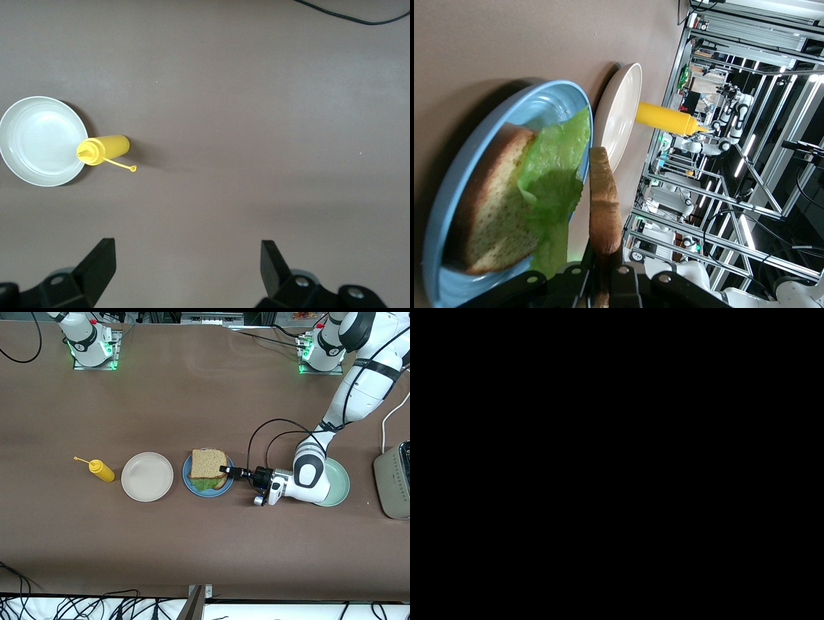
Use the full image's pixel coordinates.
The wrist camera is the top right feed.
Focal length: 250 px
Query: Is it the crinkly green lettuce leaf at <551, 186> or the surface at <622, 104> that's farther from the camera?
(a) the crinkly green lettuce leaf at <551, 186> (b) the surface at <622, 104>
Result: b
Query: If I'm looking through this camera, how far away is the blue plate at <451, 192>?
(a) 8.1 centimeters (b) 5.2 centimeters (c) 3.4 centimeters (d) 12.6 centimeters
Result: d
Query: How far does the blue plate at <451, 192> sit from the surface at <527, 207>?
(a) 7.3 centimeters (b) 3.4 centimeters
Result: a
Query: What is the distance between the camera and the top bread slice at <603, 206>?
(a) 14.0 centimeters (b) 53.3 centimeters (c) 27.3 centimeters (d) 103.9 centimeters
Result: a
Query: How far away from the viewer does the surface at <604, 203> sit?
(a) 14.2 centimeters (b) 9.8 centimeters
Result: a
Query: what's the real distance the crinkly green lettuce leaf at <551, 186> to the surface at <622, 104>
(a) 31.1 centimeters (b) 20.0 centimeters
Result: a
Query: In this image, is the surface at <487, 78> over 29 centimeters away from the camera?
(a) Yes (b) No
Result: b
